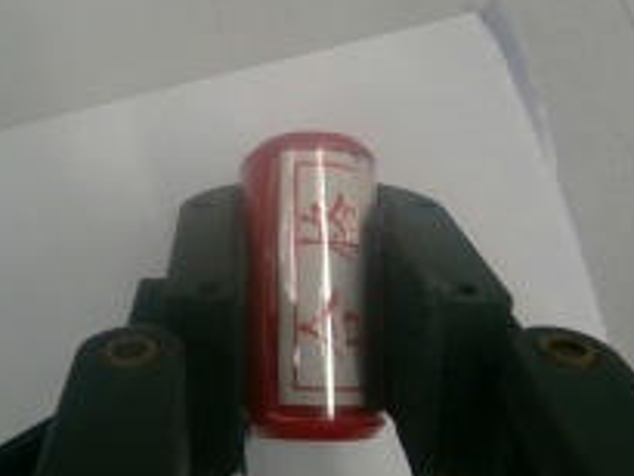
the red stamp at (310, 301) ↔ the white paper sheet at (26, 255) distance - 7 cm
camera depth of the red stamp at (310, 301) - 9 cm
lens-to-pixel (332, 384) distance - 9 cm
